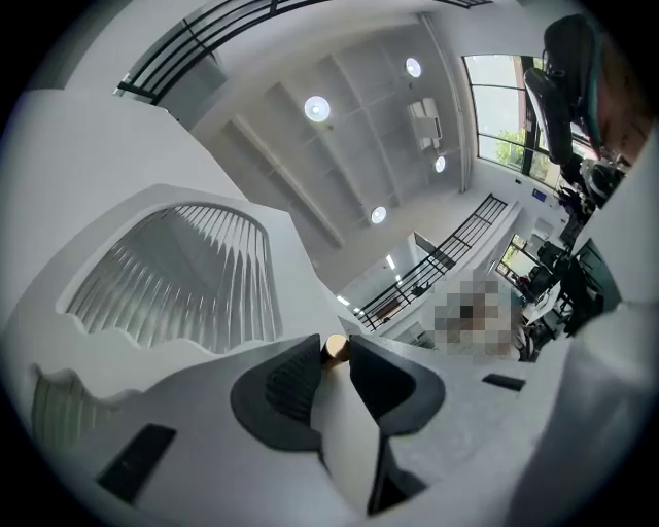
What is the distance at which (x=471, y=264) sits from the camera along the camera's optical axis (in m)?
3.38

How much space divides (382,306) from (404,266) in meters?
2.45

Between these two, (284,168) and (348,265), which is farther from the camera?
(348,265)

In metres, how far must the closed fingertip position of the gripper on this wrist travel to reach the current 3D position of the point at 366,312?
5.14

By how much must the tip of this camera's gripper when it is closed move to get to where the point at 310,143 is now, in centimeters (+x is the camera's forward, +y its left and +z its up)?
(334.0, 57.1, 309.8)

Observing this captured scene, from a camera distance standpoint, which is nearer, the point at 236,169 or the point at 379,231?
the point at 236,169

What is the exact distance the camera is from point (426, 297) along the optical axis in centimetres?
369.7

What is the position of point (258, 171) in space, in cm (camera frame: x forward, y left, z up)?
(348.8, 189.6, 232.4)

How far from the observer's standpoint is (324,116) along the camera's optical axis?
247.3cm

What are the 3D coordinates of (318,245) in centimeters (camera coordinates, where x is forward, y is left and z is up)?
(547.9, 48.0, 54.9)

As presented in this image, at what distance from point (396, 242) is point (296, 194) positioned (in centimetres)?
390.7

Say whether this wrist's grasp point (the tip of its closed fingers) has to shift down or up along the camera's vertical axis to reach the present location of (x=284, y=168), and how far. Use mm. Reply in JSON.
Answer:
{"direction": "up", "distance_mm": 2499}

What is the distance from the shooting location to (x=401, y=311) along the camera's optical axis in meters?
3.95

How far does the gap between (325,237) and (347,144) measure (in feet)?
9.82

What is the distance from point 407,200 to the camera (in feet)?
17.78

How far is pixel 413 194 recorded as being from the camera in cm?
533.4

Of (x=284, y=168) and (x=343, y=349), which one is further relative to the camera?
(x=284, y=168)

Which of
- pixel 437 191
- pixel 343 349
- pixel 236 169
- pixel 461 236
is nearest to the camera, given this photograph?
pixel 343 349

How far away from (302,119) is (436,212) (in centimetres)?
527.2

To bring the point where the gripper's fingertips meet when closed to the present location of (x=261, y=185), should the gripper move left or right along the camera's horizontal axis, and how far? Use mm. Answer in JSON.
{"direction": "left", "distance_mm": 1914}

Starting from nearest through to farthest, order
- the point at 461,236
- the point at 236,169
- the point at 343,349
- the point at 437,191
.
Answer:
1. the point at 343,349
2. the point at 236,169
3. the point at 461,236
4. the point at 437,191

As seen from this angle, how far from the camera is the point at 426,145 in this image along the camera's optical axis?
3.80 m

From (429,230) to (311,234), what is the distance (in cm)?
417.5

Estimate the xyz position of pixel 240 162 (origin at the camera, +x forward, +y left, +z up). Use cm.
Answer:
(319.1, 230.7, 249.1)

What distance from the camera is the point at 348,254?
593.9 cm

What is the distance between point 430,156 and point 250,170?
18.998ft

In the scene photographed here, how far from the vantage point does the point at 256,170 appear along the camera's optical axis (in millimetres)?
3451
